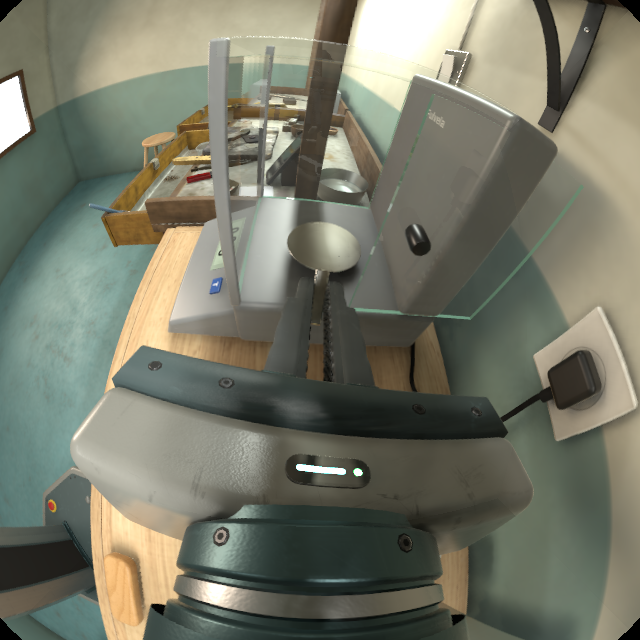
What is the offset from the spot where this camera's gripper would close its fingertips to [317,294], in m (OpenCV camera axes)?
(-0.001, 0.001, 0.001)

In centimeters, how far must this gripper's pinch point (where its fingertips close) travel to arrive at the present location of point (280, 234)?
15.1

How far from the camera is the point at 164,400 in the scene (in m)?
0.06

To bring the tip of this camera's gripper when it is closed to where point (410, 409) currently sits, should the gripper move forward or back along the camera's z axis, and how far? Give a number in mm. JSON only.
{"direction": "back", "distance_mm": 133}

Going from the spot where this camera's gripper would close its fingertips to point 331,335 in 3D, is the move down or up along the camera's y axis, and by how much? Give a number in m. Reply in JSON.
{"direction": "down", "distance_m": 0.029}

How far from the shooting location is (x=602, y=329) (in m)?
0.11

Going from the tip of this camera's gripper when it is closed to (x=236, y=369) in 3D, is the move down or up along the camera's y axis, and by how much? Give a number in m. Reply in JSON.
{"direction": "down", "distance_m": 0.036}

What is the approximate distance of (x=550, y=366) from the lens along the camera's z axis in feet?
0.54

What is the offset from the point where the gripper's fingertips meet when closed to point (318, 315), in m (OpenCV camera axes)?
(-0.001, 0.017, 0.001)

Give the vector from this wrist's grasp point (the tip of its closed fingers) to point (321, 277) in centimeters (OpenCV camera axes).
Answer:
(0.2, -1.3, 0.1)

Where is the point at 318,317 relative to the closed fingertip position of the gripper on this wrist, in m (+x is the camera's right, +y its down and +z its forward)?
(-0.001, 0.019, 0.001)

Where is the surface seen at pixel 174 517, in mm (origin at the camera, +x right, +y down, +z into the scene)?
(-33, 44, 41)

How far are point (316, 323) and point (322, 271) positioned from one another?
4.2cm

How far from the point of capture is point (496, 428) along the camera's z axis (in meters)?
0.07

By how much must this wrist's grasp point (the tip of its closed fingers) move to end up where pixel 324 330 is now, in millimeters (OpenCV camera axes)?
(3, 28, -38)

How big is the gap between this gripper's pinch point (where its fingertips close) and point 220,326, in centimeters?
14.5

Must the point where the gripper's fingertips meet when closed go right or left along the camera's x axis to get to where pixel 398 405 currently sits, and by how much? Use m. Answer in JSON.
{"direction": "right", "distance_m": 0.025}

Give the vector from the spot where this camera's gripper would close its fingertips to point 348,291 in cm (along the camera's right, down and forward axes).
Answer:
(3.2, -1.0, 7.8)
